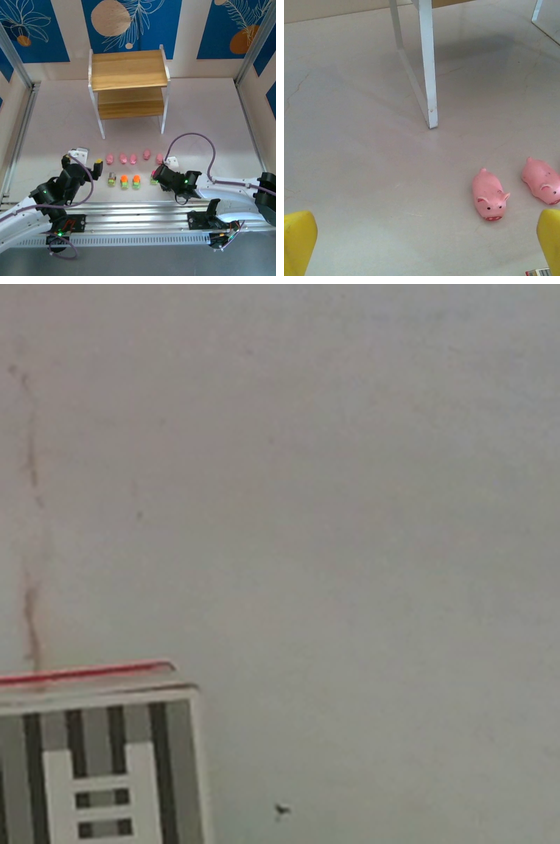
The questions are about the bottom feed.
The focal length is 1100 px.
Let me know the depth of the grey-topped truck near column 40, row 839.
~7.8cm.
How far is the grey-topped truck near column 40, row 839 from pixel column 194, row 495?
~4.9cm.
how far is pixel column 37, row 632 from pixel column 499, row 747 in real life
~5.0cm.
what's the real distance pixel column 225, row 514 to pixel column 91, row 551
~1.5cm.
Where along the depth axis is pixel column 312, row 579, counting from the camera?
~12.0cm.
